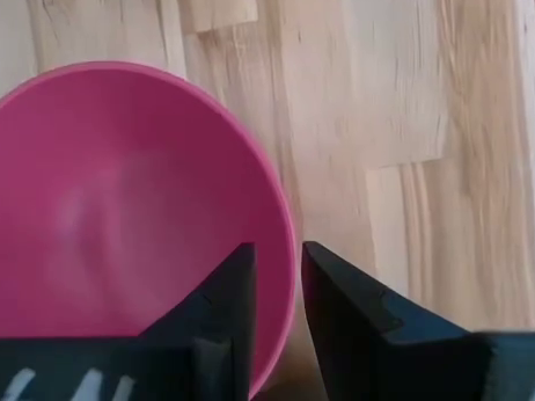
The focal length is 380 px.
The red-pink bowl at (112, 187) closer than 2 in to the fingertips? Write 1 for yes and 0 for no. 0
